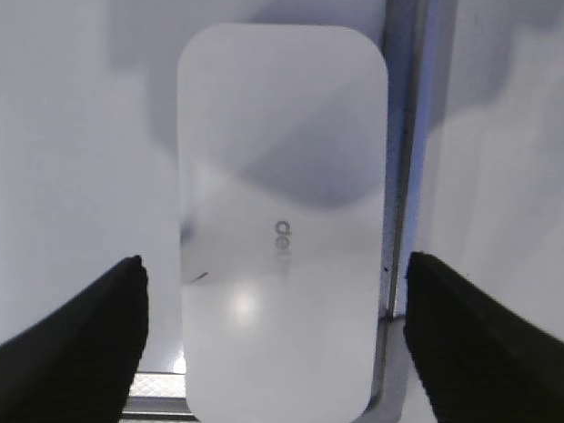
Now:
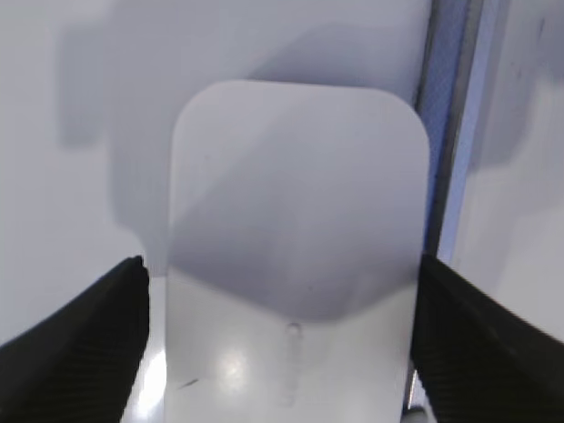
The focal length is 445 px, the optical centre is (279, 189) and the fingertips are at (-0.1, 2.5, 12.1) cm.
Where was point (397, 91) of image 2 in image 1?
[361, 30]
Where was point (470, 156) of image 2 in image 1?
[432, 95]
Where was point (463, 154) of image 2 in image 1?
[426, 91]
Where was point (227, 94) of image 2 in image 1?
[222, 34]
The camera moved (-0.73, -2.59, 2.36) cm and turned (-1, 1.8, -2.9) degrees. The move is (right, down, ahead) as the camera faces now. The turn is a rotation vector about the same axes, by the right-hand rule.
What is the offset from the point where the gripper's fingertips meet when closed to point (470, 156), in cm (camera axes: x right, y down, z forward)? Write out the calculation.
Same point in image 1: (432, 95)
Lens distortion: small
Without the rotation = (432, 95) rotated by (1, -1.8, 2.9) degrees = (422, 95)
Disparity in y = 95 - 156 = -61 px
Pixels from centre = 95 - 189 = -94 px
Depth = (focal length * move down - pixels from centre * move ahead) / disparity = (445 * (-2.59) - (-94) * 2.36) / (-61) = (-1152.55 - (-221.84)) / (-61) = -930.71 / (-61) = 15.3 cm
Right of the camera = (x - centre x) * depth / focal length = (470 - 279) * 15.3 / 445 = 6.6 cm
Down from the camera = (y - centre y) * depth / focal length = (156 - 189) * 15.3 / 445 = -1.1 cm
From the fingertips = (right, down, depth) - fingertips = (6.6, -1.1, 15.3) - (-0.1, 2.5, 12.1) = (6.7, -3.6, 3.2) cm
Would closing now pinch that exact spot? no
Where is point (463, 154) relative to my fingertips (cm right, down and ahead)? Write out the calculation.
Same point in image 1: (426, 91)
Lens distortion: small
Without the rotation = (426, 91) rotated by (1, -1.8, 2.9) degrees = (416, 91)
Disparity in y = 91 - 154 = -63 px
Pixels from centre = 91 - 189 = -98 px
Depth = (focal length * move down - pixels from centre * move ahead) / disparity = (445 * (-2.59) - (-98) * 2.36) / (-63) = (-1152.55 - (-231.28)) / (-63) = -921.27 / (-63) = 14.6 cm
Right of the camera = (x - centre x) * depth / focal length = (463 - 279) * 14.6 / 445 = 6.0 cm
Down from the camera = (y - centre y) * depth / focal length = (154 - 189) * 14.6 / 445 = -1.1 cm
From the fingertips = (right, down, depth) - fingertips = (6.0, -1.1, 14.6) - (-0.1, 2.5, 12.1) = (6.1, -3.6, 2.5) cm
Would closing now pinch that exact spot? no
